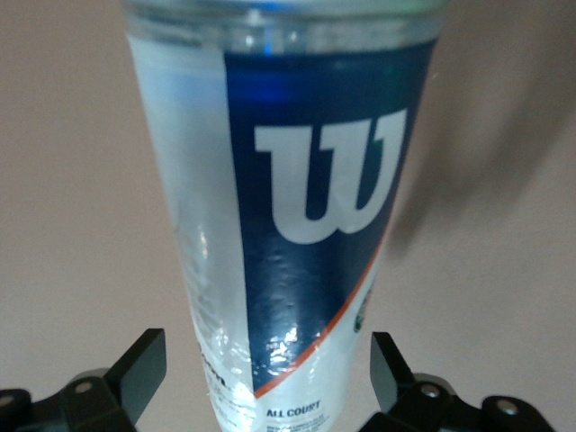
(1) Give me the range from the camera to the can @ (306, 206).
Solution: Approximately 8.5 centimeters.
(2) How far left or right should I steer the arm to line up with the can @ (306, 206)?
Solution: It's 1.4 centimeters to the right.
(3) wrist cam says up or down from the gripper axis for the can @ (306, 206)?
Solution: Up, in the camera frame.
